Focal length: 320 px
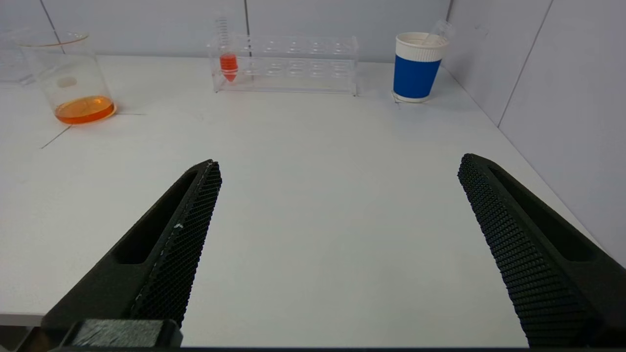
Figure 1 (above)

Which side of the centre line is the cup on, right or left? left
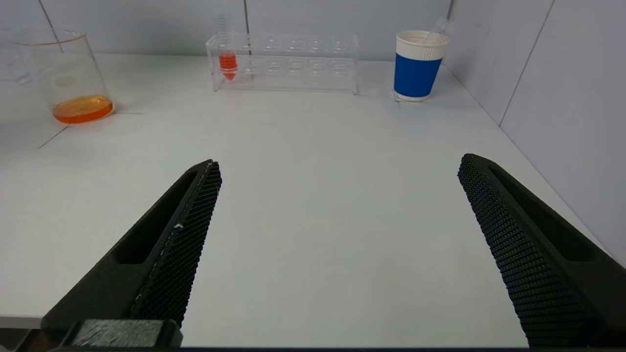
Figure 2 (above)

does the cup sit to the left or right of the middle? right
